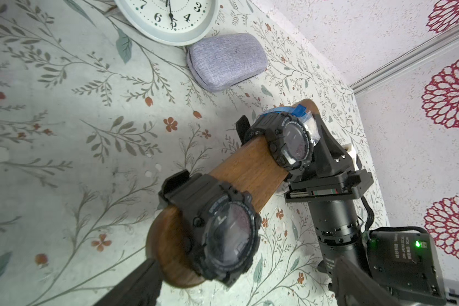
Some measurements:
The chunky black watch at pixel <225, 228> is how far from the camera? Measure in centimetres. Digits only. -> 10.5
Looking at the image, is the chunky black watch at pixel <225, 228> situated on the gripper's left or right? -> left
